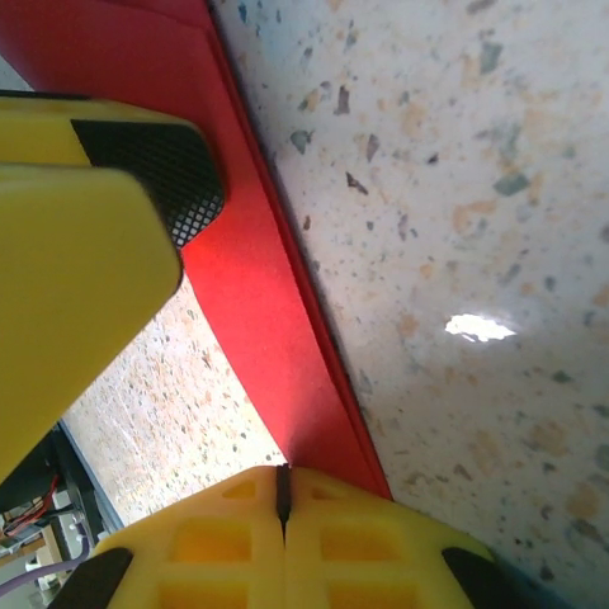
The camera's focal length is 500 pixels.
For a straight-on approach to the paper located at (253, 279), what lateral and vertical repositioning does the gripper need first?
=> 0.6 cm left and 3.8 cm up
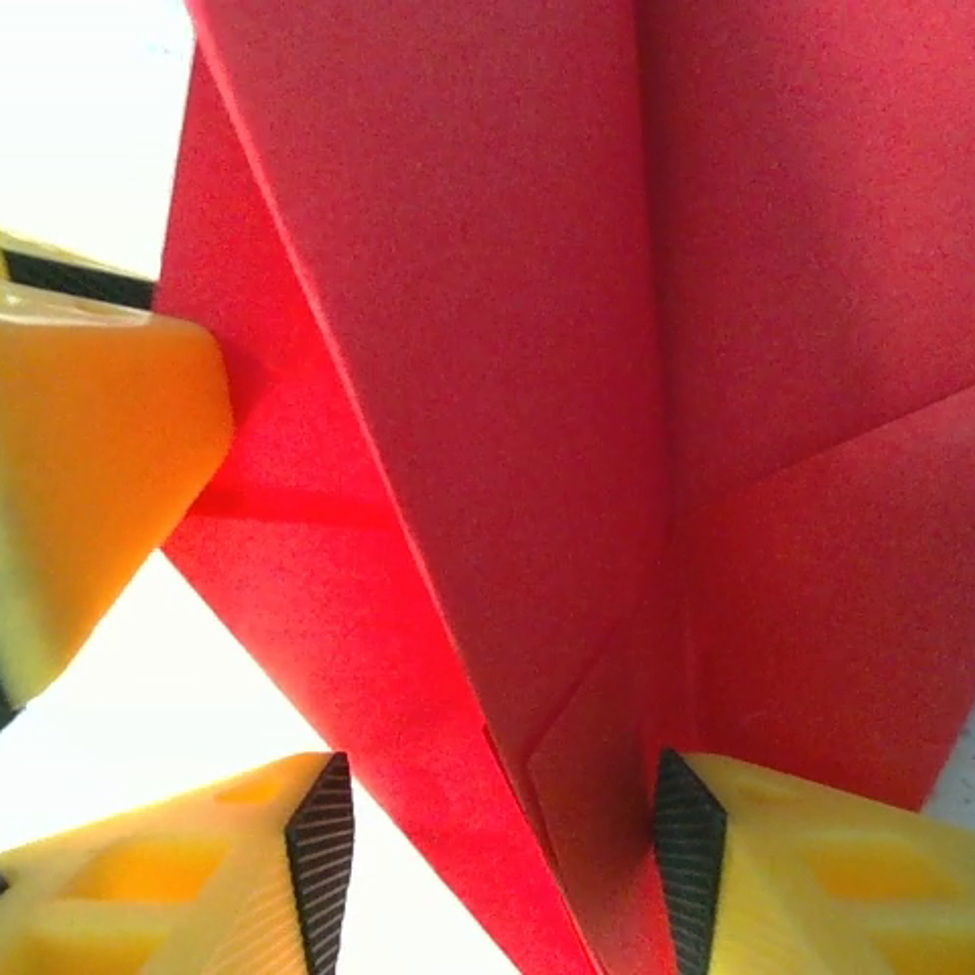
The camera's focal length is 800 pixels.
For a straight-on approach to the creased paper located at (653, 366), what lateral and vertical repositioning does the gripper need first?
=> 1.7 cm right and 4.5 cm up
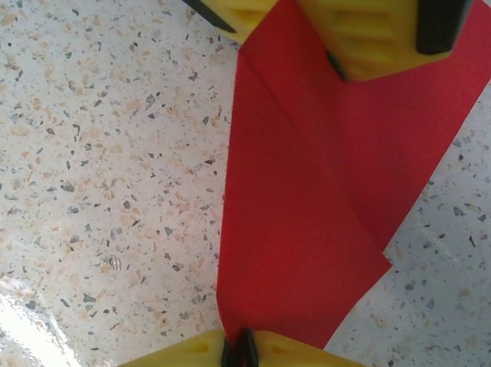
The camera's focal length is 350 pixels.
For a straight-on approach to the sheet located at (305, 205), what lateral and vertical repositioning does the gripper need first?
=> 2.2 cm right and 2.4 cm up
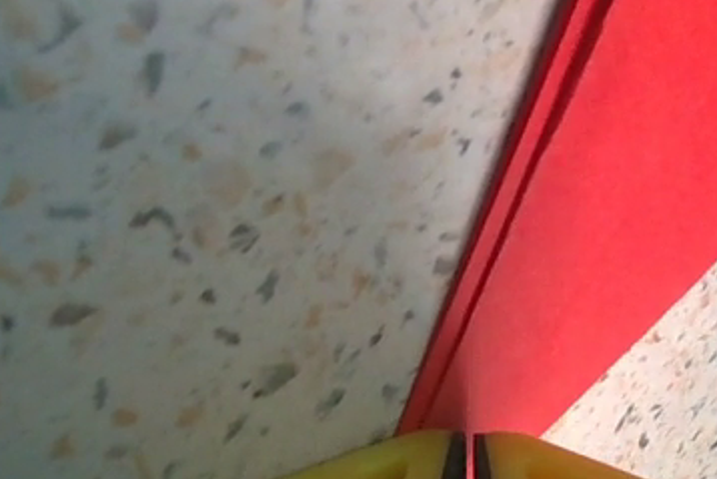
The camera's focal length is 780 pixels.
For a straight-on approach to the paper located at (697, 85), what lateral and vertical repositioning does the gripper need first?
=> 3.0 cm right and 3.7 cm up
